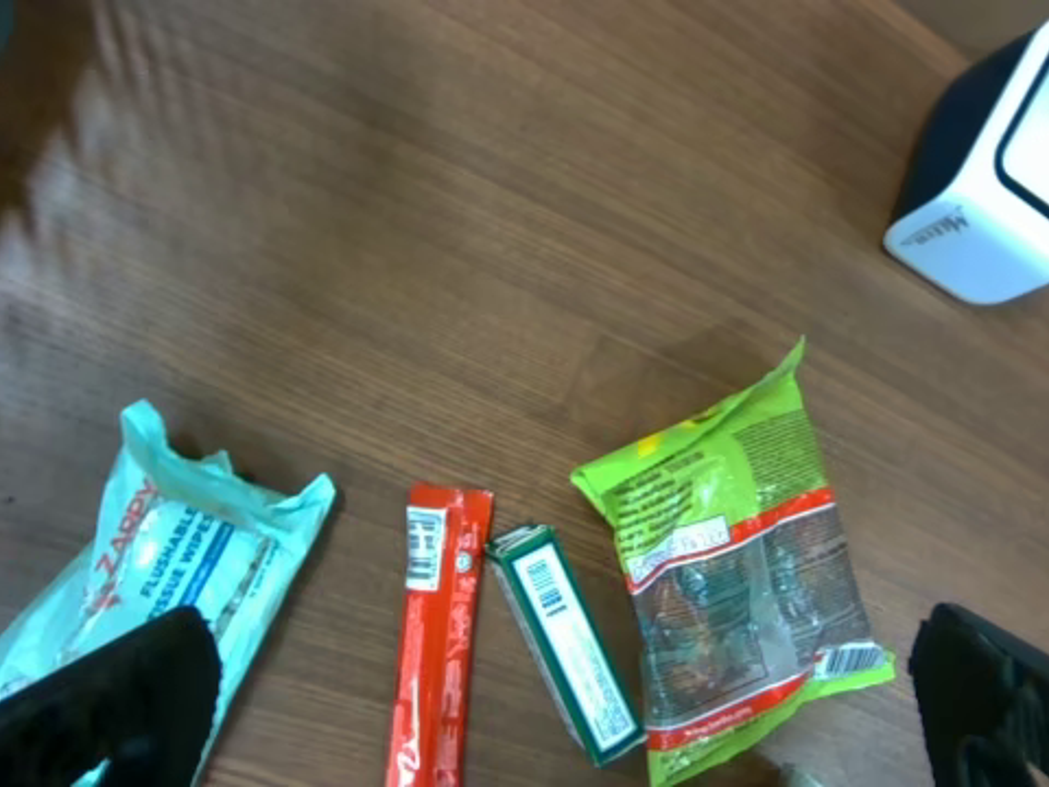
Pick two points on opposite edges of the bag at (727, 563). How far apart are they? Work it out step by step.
Actual span ≈ 14.4 cm
Opposite edges: (686, 419), (774, 726)
Span in the image = √((774 − 686)² + (726 − 419)²) = 319 px
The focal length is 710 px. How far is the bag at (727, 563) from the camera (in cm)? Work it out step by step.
Depth = focal length × actual span ÷ span in the image = 710 × 14.4 ÷ 319 = 32.1 cm
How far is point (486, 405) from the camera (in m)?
0.313
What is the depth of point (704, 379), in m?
0.353
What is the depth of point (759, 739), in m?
0.322
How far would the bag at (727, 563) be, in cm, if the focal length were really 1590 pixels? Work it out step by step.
Depth = focal length × actual span ÷ span in the image = 1590 × 14.4 ÷ 319 = 71.8 cm
